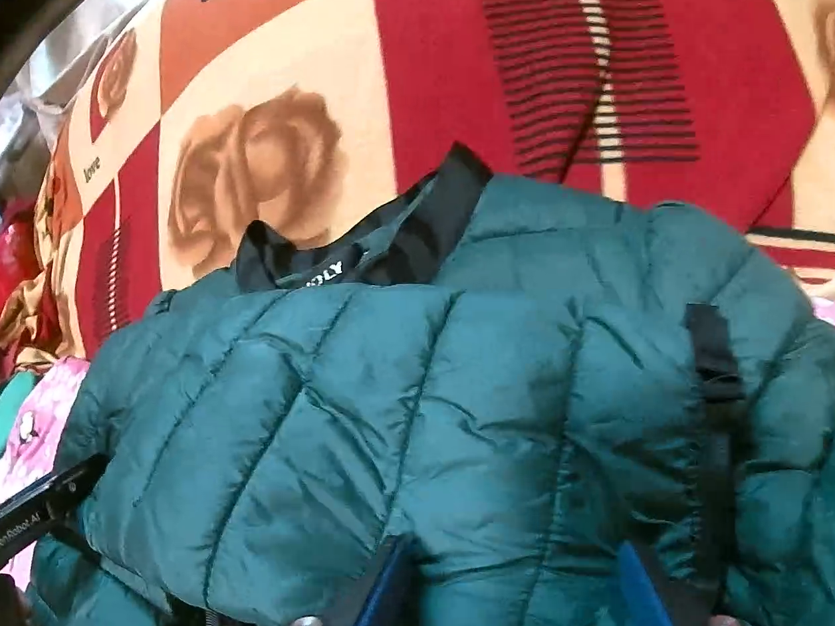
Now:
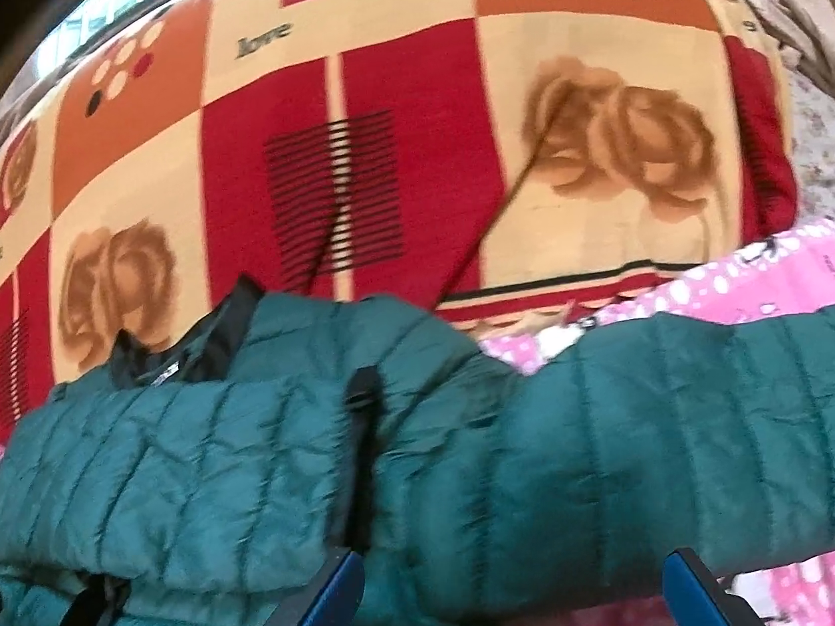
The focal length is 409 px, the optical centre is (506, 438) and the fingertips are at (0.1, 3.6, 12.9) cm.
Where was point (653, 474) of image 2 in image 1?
out of view
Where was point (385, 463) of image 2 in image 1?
[753, 480]
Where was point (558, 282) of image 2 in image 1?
out of view
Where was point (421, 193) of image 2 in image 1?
[712, 90]
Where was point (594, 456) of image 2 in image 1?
out of view
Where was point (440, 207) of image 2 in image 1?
[740, 112]
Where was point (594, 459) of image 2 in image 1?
out of view
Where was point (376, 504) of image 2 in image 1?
[746, 547]
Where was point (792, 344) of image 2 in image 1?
out of view
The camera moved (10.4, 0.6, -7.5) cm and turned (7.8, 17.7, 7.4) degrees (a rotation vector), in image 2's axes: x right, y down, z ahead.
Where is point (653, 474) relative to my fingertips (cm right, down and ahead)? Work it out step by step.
In image 1: out of view, so can't triangulate
Estimated depth ≈ 16.6 cm
Right of the camera ≈ 6.3 cm
Down from the camera ≈ 1.5 cm
From the fingertips = (right, down, depth) − fingertips = (6.3, 1.5, 16.6) − (0.1, 3.6, 12.9) = (6.2, -2.1, 3.7) cm
Between the fingers? no
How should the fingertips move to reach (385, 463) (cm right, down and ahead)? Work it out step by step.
In image 1: (753, 480)
Lens distortion: too large to triangulate
Estimated depth ≈ 20.0 cm
Right of the camera ≈ -6.1 cm
Down from the camera ≈ 1.3 cm
From the fingertips = (right, down, depth) − fingertips = (-6.1, 1.3, 20.0) − (0.1, 3.6, 12.9) = (-6.2, -2.3, 7.1) cm
Between the fingers? no
